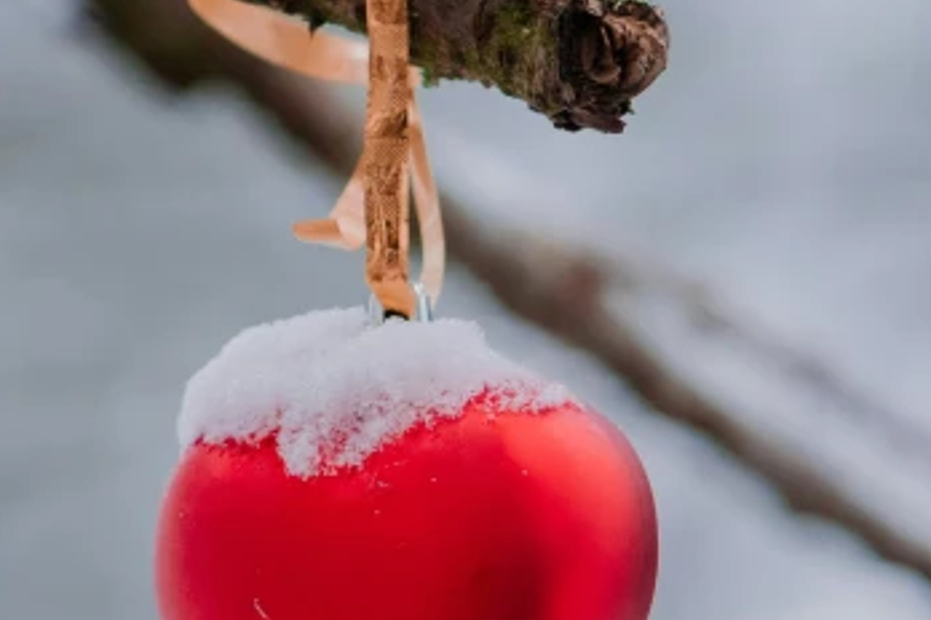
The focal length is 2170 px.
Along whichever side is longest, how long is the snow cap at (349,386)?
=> 0.050 metres.
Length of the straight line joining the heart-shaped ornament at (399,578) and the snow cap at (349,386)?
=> 0.027 metres.
